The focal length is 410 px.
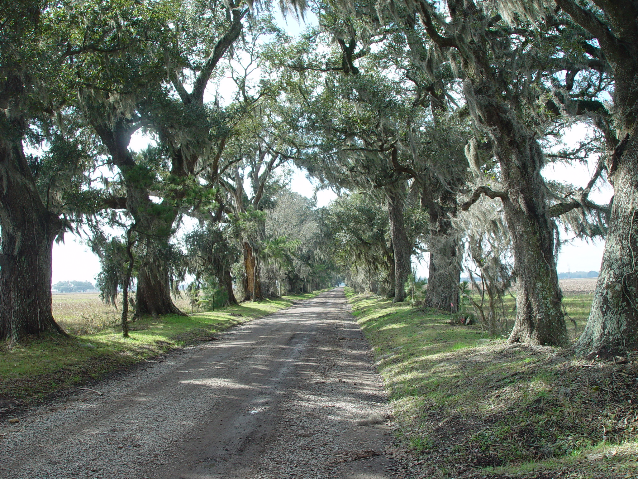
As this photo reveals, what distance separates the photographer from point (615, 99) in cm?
539

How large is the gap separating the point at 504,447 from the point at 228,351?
745 cm

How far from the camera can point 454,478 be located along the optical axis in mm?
3422

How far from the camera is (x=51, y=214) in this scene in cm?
1041

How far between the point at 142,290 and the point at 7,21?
1082 cm

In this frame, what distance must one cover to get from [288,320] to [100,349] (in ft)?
30.1

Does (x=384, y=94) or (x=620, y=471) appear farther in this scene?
(x=384, y=94)

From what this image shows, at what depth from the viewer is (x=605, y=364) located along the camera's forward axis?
450 cm

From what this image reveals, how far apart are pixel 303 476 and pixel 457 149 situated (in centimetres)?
1158

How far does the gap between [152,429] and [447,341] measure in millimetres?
6221

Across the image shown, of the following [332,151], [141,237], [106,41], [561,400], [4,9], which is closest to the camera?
[561,400]

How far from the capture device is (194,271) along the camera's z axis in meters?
22.2

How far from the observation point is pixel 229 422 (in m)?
4.95

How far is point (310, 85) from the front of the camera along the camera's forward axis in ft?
54.7

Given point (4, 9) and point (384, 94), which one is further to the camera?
point (384, 94)

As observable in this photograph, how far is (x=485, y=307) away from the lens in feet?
43.0

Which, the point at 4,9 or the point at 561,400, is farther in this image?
the point at 4,9

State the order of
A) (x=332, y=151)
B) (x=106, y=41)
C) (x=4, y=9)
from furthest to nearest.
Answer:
(x=332, y=151) > (x=106, y=41) > (x=4, y=9)

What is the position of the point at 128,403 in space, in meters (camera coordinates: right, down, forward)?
(-2.73, 2.34, 5.85)

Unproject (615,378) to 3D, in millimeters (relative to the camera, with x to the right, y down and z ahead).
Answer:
(3000, 1406, 4129)

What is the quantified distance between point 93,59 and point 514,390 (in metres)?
12.2

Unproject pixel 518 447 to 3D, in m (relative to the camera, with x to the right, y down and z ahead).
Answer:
(1.79, 1.87, 3.65)

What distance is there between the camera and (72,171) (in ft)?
35.9
